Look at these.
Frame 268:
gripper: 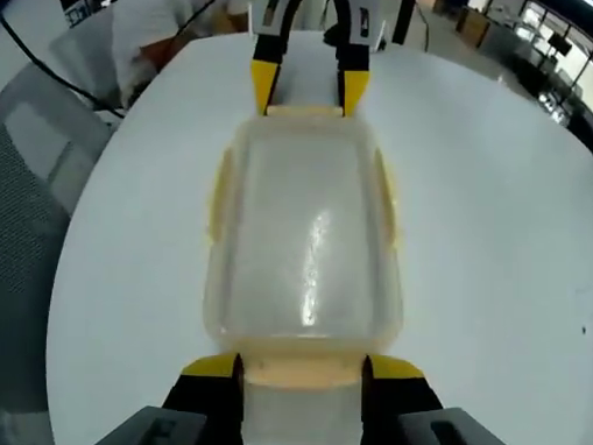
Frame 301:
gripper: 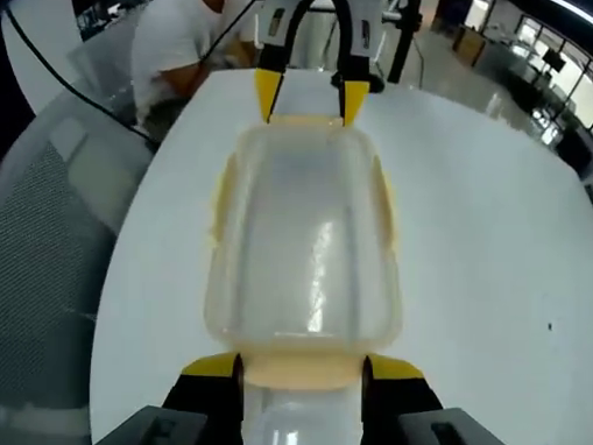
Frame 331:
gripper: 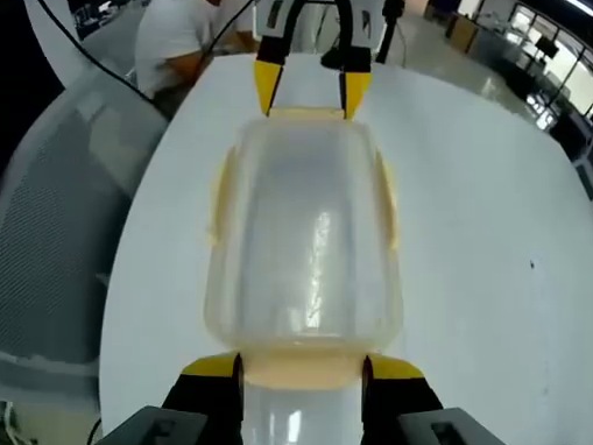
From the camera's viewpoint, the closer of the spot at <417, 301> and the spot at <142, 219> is the spot at <417, 301>.
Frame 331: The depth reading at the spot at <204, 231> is 258 millimeters.
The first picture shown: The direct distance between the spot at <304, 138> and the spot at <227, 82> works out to 154 millimeters.
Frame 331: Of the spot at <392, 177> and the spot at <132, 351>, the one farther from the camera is the spot at <392, 177>.
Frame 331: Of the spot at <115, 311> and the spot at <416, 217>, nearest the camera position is the spot at <115, 311>.
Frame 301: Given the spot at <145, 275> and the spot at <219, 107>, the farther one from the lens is the spot at <219, 107>.
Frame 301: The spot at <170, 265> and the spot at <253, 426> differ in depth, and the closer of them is the spot at <253, 426>.
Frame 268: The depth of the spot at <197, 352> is 129 millimeters.
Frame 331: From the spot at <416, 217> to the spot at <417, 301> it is 102 millimeters.
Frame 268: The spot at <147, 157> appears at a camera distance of 202 millimeters.
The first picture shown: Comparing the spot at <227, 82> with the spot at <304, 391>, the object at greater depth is the spot at <227, 82>.
